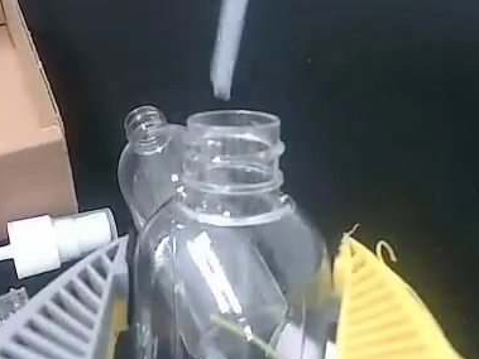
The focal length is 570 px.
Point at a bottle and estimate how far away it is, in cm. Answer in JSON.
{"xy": [234, 276], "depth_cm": 11.3}
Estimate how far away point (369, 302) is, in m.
0.107
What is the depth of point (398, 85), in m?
0.338
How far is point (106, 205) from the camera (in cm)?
27.2
